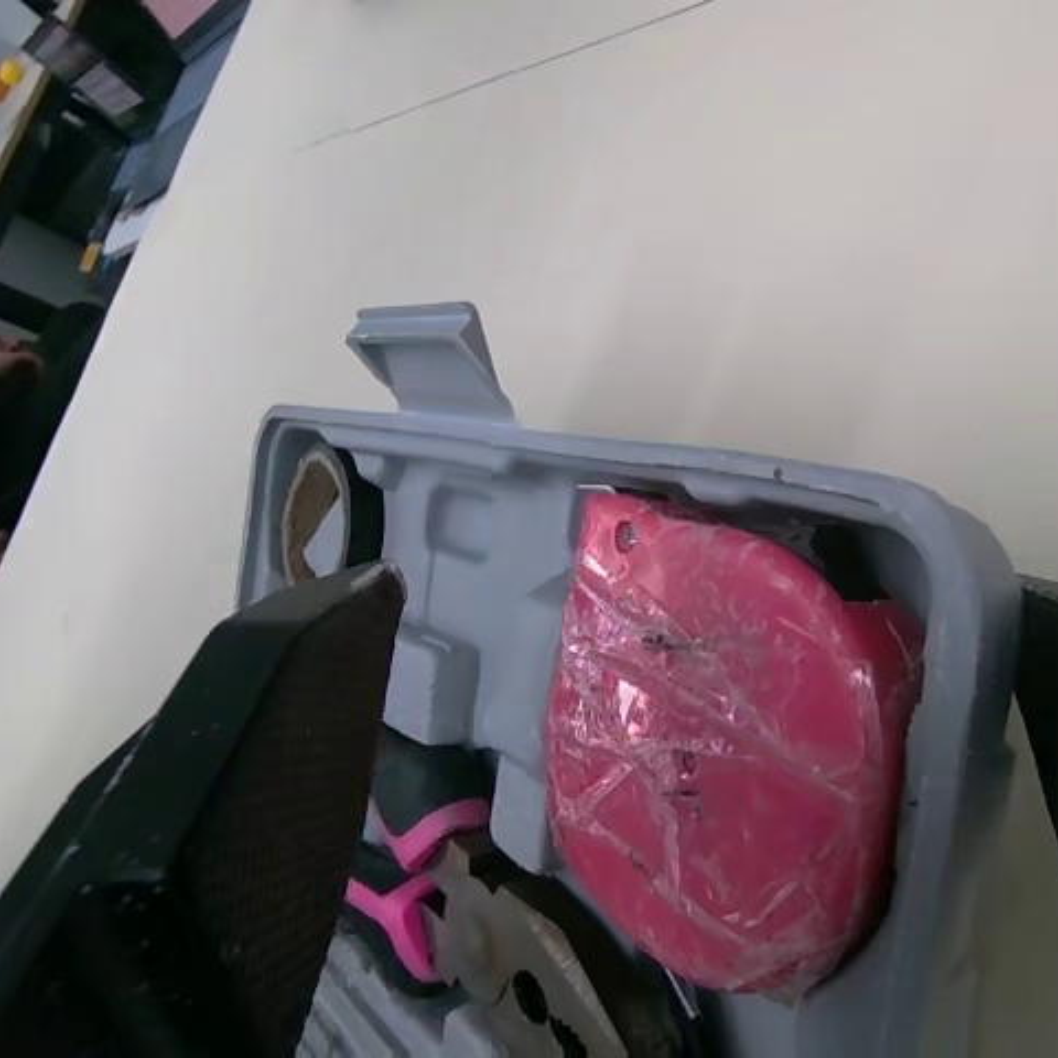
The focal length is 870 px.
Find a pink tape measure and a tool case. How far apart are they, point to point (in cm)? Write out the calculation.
Pink tape measure: pixel (724, 741), depth ≈ 9.6 cm
Tool case: pixel (966, 585), depth ≈ 7.8 cm
Offset in the image plane ≈ 2.7 cm
Depth offset = 9.6 − 7.8 = 1.8 cm
Total distance = √(offset in the image plane² + depth offset²) = √(2.7² + 1.8²) = 3.2 cm
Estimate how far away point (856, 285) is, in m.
0.187
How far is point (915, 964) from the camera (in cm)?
8.4
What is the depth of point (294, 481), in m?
0.197
